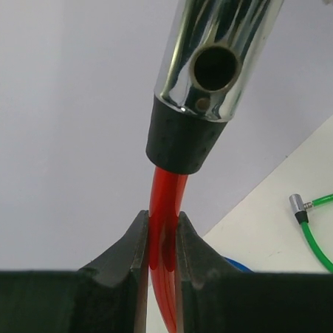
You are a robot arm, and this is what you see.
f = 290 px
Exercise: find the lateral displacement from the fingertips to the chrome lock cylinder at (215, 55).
right by 0.015 metres
